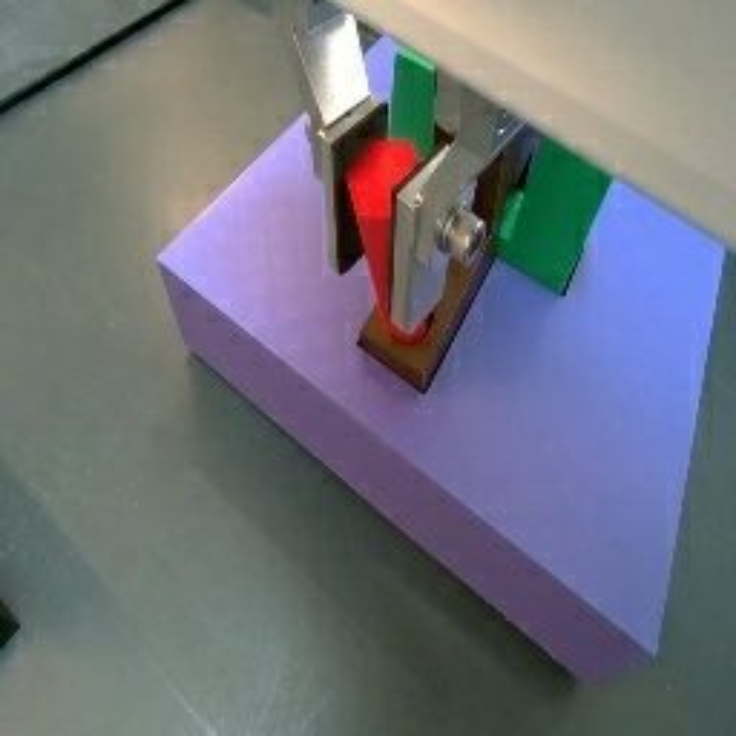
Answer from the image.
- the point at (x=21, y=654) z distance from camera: 0.182 metres.
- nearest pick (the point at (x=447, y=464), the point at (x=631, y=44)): The point at (x=631, y=44).
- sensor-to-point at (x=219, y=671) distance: 0.183 metres.
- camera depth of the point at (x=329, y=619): 0.194 metres.
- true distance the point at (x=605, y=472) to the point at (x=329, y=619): 0.122 metres.
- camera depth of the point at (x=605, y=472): 0.171 metres.
